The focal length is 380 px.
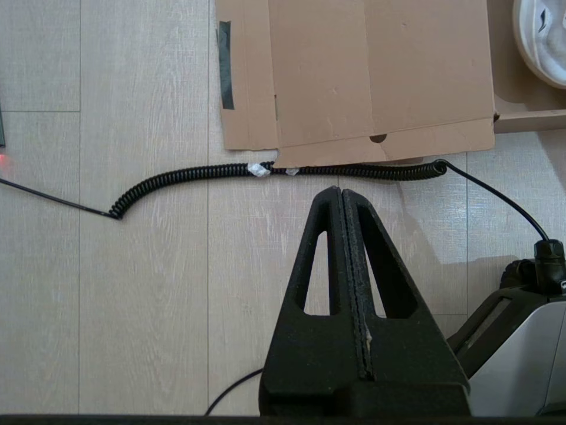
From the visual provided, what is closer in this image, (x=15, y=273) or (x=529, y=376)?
(x=529, y=376)

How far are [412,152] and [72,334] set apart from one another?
0.586 m

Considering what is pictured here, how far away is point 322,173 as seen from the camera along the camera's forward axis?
0.581 metres

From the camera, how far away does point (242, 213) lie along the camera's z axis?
597mm

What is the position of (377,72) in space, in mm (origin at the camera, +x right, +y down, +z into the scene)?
(133, -197, 530)

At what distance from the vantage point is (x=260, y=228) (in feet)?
1.953

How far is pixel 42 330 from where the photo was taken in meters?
0.615

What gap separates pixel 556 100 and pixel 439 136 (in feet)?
0.812

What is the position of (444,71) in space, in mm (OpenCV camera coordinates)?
(210, -184, 483)

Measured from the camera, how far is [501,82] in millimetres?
569

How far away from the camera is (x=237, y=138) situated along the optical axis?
59.9 cm

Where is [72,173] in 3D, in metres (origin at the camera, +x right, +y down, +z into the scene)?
(-0.329, -0.061, 0.613)

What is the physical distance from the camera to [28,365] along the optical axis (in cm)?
61.7

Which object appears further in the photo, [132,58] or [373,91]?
[132,58]

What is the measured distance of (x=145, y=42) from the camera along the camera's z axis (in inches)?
24.04

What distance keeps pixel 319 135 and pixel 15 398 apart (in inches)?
24.87

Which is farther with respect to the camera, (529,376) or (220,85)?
(220,85)

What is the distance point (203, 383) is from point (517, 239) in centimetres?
54.3

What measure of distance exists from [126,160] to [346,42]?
0.381 metres

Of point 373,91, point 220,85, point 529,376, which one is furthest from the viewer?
point 220,85

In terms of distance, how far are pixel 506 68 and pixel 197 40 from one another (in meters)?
0.487

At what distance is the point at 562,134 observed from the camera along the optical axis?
0.569m

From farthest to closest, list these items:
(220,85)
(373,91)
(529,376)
(220,85) > (373,91) > (529,376)
